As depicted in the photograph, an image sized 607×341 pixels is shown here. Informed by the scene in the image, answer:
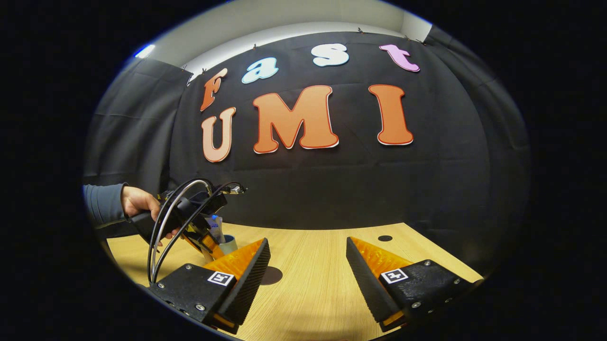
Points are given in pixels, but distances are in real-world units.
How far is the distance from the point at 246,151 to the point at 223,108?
0.37m

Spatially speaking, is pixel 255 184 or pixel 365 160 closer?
pixel 365 160

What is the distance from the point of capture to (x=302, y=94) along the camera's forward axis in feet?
1.77

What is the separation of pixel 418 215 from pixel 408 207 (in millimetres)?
74

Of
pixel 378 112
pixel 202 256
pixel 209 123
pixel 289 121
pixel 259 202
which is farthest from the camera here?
pixel 209 123

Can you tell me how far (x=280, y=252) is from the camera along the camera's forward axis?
0.39 metres

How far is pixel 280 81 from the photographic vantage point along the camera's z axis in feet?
1.88

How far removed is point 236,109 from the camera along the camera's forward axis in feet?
2.17

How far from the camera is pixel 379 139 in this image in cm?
48.3

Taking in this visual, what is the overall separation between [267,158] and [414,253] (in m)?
0.64

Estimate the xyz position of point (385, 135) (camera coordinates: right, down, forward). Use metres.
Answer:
(0.285, -0.161, 0.475)

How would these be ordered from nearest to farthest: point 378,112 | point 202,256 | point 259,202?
1. point 202,256
2. point 378,112
3. point 259,202

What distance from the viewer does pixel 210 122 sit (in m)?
0.74

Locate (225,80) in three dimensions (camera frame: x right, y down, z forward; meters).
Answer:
(-0.529, -0.707, 0.698)

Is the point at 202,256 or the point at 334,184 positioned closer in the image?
the point at 202,256

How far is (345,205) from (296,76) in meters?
0.66

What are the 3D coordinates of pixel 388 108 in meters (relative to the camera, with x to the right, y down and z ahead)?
(0.310, -0.286, 0.458)

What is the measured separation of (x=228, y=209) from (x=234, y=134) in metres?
0.43

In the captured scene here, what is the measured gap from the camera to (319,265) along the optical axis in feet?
0.99

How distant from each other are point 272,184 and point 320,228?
28.2 cm

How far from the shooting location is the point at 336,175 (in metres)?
0.54

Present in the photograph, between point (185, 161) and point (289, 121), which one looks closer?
point (289, 121)

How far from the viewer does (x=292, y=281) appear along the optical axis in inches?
9.55
